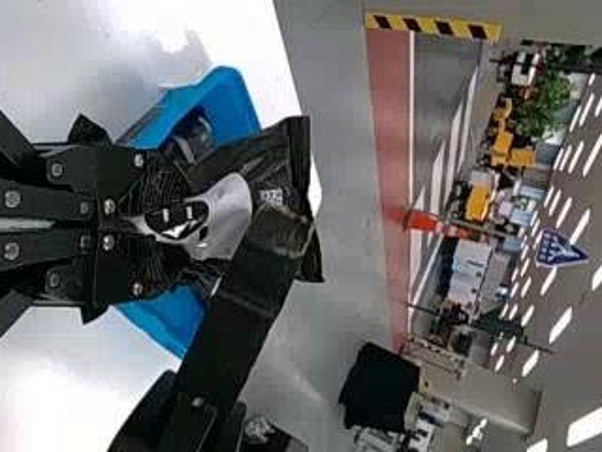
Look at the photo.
[request] Determine whether the packet at 275,174 is located at a distance greater than 0.6 ft from the camera.
[reply] yes
[request] Find the depth of the spot at pixel 570,317. (in feet) Just the number.
[reply] 18.6
[request] How long would a straight line from the packet at 275,174 to the spot at pixel 570,317 be? (in feet) Just the number.
[reply] 22.2
[request] I'm wondering how far the spot at pixel 506,19 is from the spot at pixel 311,411. (in feet) Just the number.
[reply] 11.3
[request] does the camera sit more than 10 ft from the spot at pixel 476,32
[reply] no
[request] How much farther from the viewer is the spot at pixel 315,364 than the spot at pixel 506,19? (in feet) Just the number.
[reply] 4.6
[request] How distant is the spot at pixel 476,32 from the spot at pixel 427,91? (in feet) Just the number.
[reply] 6.7
